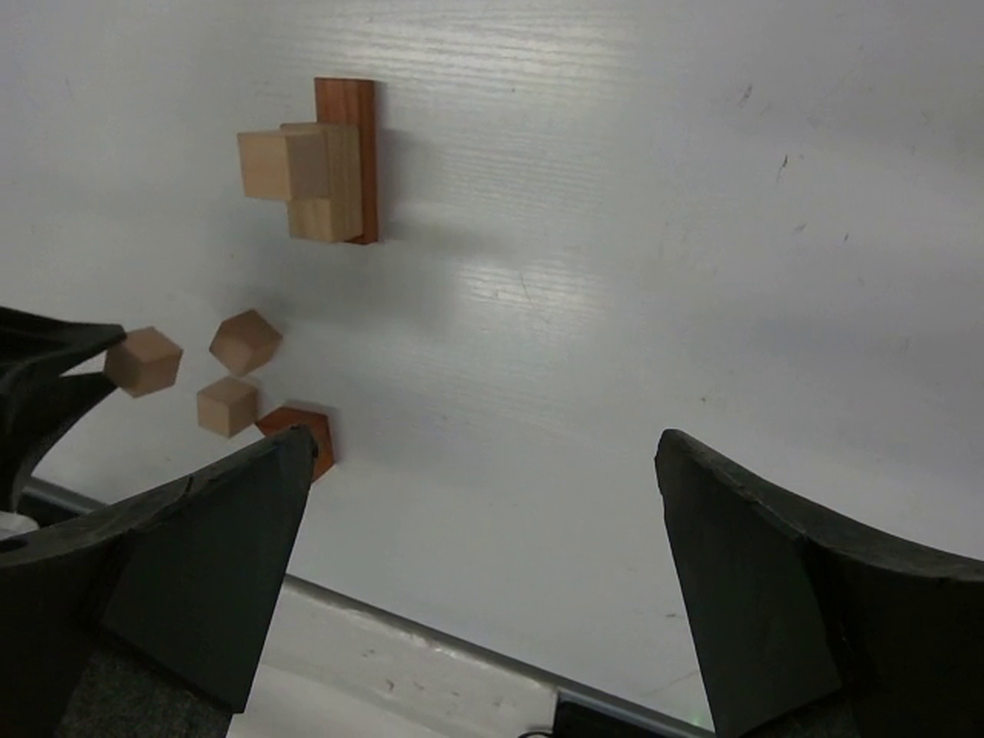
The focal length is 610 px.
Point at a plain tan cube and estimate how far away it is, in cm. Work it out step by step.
Location: (142, 365)
Edge pixels: (123, 390), (165, 335)
Apparent size = √((165 - 123)² + (390 - 335)²) = 69 px
Real size ≈ 4.2 cm
Distance = focal length × real size / apparent size = 610 × 4.2 / 69 = 37.1 cm
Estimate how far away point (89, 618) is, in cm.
7.1
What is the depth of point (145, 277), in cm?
45.2
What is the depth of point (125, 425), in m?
0.534
